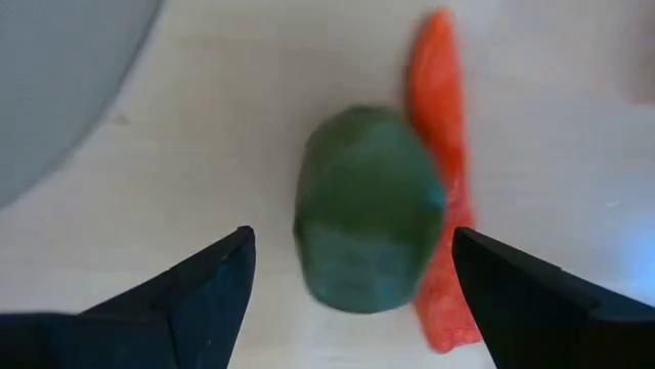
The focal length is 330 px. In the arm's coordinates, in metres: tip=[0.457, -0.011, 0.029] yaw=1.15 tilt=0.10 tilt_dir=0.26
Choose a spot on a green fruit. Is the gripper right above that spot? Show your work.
Green fruit: pixel (372, 199)
Going straight down, the gripper lands at: (358, 241)
Offset right in the image ~ 0.001 m
Offset up in the image ~ 0.020 m
Image right, in the arm's axes = (cos(yaw), sin(yaw)) = (cos(1.15), sin(1.15)) = (0.408, 0.913)
Image up, in the arm's axes = (-sin(yaw), cos(yaw)) = (-0.913, 0.408)
Move = offset right * image right + offset up * image up = 0.001 * (0.408, 0.913) + 0.020 * (-0.913, 0.408) = (-0.018, 0.009) m
Target = tip + move = (0.457, -0.011) + (-0.018, 0.009) = (0.439, -0.002) m
Length of the move = sqrt((-0.018)**2 + 0.009**2) = 0.02012 m
Lined up (within 0.02 m)? 0.02012 >= 0.02, so no
